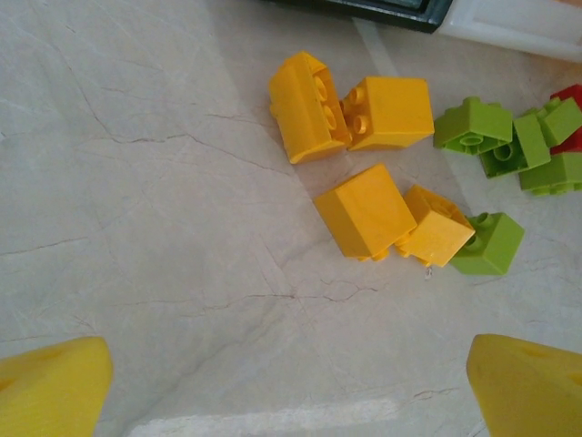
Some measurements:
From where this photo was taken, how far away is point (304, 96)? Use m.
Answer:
0.174
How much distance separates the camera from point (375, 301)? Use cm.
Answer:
20.7
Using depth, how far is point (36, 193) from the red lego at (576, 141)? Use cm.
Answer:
32.9
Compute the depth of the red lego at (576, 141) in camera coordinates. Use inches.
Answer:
9.6
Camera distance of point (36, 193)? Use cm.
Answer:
16.5
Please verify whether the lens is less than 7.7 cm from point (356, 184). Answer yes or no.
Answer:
no
